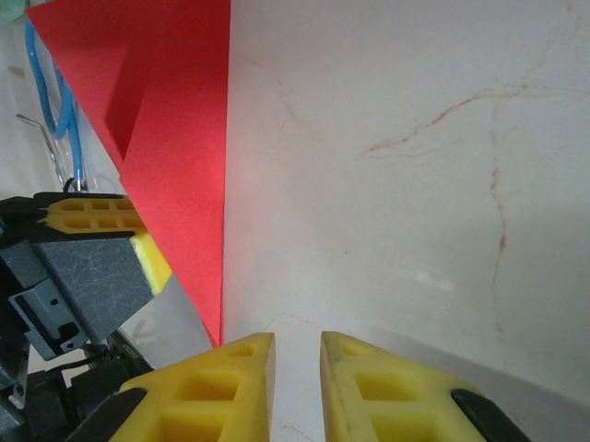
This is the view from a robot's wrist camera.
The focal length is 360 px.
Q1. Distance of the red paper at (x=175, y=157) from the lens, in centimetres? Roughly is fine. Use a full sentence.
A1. In this image, the depth of the red paper at (x=175, y=157) is roughly 16 cm.

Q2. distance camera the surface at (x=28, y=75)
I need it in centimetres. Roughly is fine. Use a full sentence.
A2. Relative to the camera, the surface at (x=28, y=75) sits at a depth of 52 cm.

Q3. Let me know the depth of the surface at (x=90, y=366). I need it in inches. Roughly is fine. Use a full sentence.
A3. The camera sees the surface at (x=90, y=366) at a depth of 17 in.

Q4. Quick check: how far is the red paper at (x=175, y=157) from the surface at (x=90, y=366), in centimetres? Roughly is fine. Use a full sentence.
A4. The red paper at (x=175, y=157) and the surface at (x=90, y=366) are 40 cm apart.

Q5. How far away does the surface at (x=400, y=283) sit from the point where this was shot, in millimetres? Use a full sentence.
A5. Seen from the camera, the surface at (x=400, y=283) lies at a depth of 112 mm.

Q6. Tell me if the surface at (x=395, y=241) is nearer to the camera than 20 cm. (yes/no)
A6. yes

